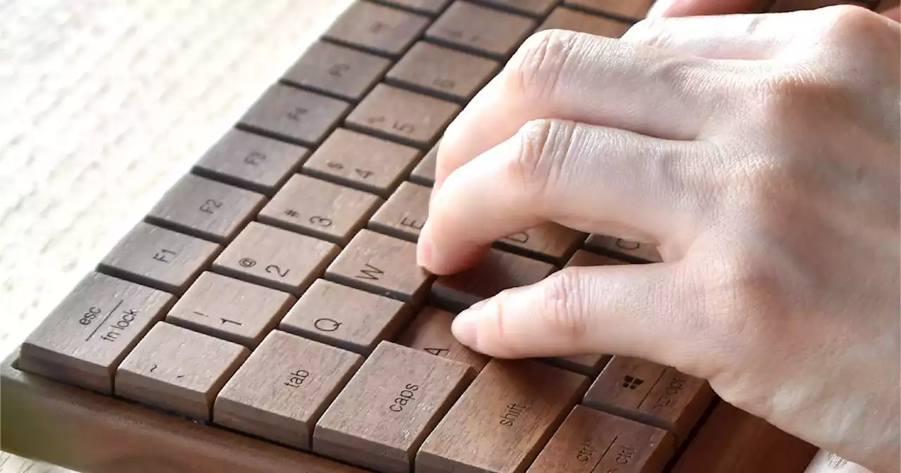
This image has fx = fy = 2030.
From where the picture was taken, the light brown wooden key at <93, 331> is about 35 centimetres away.
End to end, the light brown wooden key at <93, 331> spans about 3 centimetres.
Along the camera's viewing axis, the wooden keyboard key at <388, 408> is 34 centimetres out.
